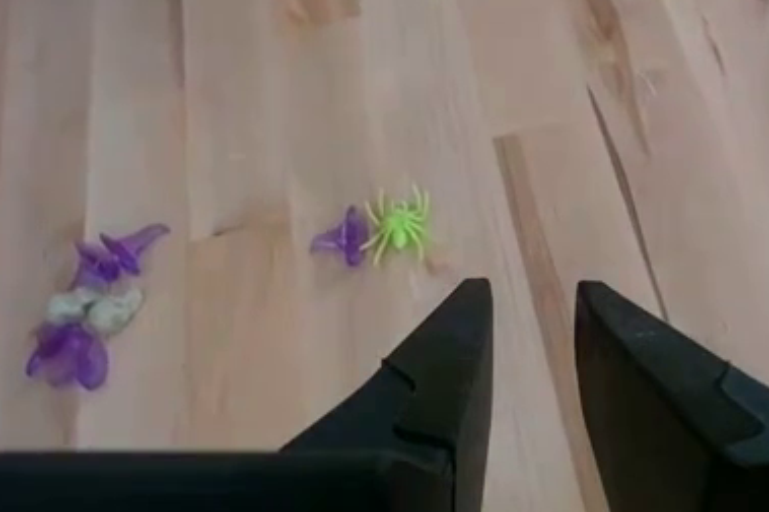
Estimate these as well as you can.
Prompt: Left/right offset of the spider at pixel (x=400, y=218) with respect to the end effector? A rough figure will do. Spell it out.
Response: Forty-four millimetres to the left.

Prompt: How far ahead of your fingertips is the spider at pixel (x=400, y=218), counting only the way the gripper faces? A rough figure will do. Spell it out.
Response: One hundred forty-seven millimetres.

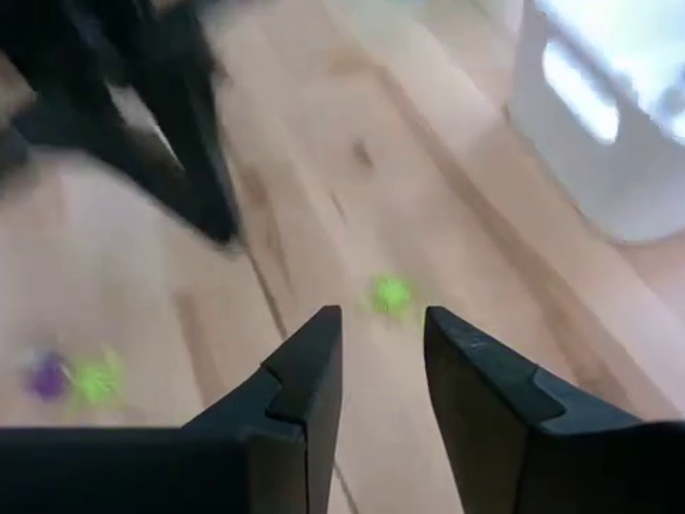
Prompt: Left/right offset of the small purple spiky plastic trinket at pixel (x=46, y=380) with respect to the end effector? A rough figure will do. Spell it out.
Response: One hundred fifty-five millimetres to the left.

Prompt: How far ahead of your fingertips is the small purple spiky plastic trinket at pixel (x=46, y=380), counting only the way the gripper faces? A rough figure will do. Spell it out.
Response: Eighty-eight millimetres.

